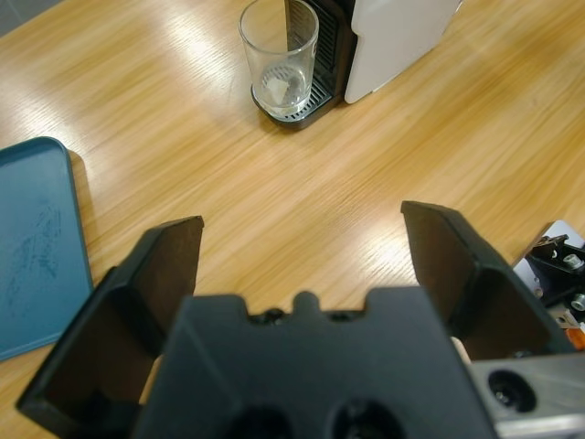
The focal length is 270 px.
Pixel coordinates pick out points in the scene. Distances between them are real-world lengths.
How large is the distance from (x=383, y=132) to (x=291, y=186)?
139mm

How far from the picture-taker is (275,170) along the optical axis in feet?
1.074

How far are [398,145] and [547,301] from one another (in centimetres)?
23.7

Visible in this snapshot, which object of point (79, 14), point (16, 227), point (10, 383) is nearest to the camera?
point (10, 383)

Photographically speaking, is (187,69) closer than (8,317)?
No

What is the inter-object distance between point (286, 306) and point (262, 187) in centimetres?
14.0

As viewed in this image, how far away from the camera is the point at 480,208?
32.2 centimetres

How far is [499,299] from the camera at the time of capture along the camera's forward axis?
0.072 m

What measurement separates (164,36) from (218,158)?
20.8 cm

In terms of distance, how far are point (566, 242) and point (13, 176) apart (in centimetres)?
64.9

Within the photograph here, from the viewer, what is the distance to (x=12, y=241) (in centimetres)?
29.3

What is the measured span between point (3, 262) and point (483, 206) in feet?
1.803

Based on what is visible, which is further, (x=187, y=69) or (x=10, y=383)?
(x=187, y=69)

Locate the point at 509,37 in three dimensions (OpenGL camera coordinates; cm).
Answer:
(31.7, 30.0, -39.4)

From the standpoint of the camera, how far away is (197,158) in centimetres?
32.7

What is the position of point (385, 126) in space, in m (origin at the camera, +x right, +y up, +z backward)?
(0.111, 0.141, -0.347)

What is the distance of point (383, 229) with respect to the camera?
0.313m

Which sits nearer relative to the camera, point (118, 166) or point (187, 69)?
point (118, 166)

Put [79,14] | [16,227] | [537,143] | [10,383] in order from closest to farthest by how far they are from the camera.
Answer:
[10,383] < [16,227] < [537,143] < [79,14]

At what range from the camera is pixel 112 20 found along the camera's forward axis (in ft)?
1.234

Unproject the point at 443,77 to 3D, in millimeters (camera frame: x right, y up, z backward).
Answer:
(199, 219, -369)

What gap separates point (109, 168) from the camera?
0.320 meters

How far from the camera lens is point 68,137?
0.328m
